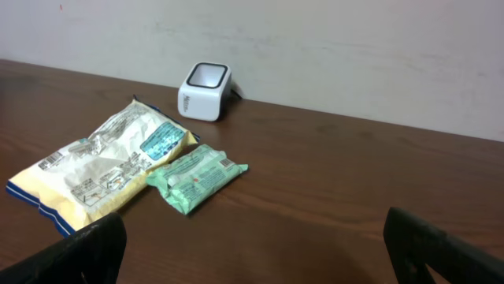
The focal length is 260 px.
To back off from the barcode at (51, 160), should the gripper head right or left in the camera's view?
right
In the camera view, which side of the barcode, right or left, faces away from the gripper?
left
